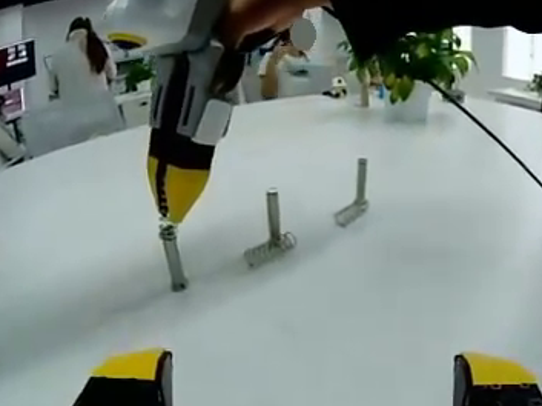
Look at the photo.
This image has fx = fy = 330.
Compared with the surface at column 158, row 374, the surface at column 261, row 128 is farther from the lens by 76cm.
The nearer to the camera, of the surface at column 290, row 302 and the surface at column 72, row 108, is the surface at column 290, row 302.
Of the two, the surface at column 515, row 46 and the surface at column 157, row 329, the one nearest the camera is the surface at column 157, row 329.
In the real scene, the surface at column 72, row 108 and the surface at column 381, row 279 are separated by 131cm, point to point.
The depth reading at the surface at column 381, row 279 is 26cm.
